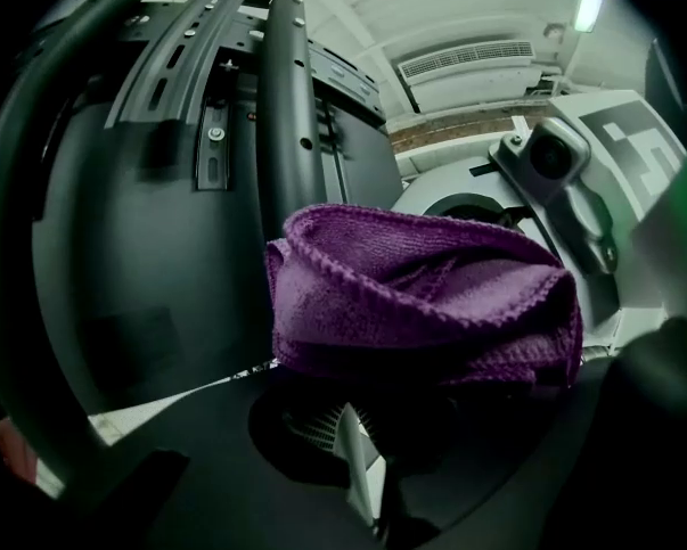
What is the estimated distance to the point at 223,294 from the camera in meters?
0.14

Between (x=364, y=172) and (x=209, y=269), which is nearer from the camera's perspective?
(x=209, y=269)

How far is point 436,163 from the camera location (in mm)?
1452

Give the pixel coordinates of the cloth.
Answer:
(420, 308)

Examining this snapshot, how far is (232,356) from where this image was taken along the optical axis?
13.8cm

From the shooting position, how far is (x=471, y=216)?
0.243 feet

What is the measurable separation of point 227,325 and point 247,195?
13.0 centimetres

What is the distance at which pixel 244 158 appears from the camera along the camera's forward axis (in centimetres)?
15.0

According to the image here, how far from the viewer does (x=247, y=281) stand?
0.15 m

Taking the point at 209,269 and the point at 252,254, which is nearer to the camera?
the point at 209,269

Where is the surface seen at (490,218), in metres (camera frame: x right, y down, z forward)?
(0.074, -0.028, 0.068)

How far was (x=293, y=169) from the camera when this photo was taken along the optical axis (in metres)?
0.11

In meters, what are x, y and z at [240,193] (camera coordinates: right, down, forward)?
(-0.105, -0.083, 0.150)

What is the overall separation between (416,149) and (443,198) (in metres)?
1.64

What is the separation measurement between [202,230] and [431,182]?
0.18 m

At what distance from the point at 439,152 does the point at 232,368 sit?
1.81m

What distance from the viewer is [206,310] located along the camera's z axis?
0.418ft
